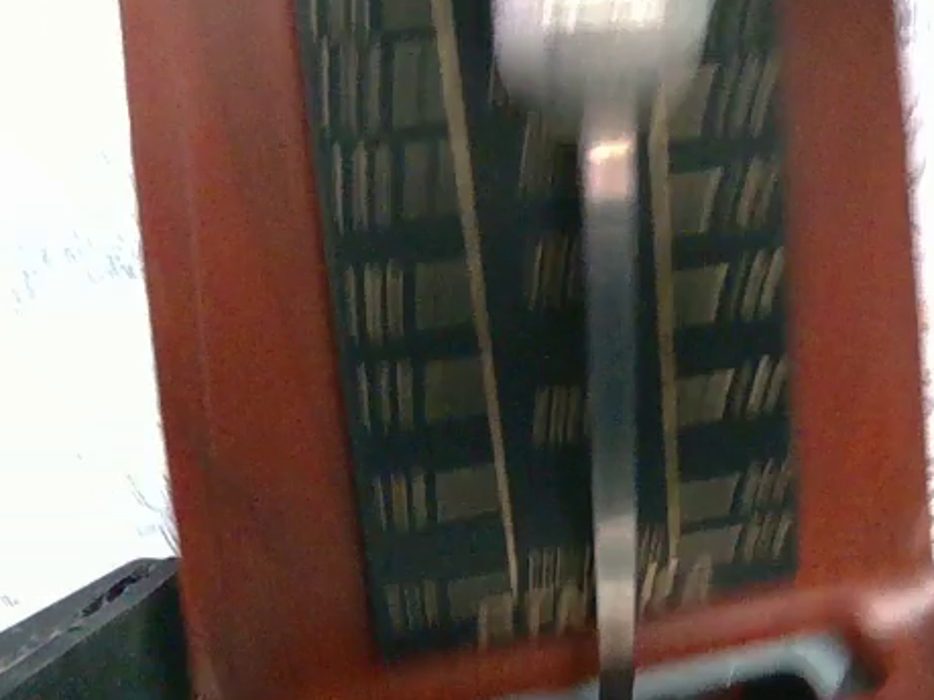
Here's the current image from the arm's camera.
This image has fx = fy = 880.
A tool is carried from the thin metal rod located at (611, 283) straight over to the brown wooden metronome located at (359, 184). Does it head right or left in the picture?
left
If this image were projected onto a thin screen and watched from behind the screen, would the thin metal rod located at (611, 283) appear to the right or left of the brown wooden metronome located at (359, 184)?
left
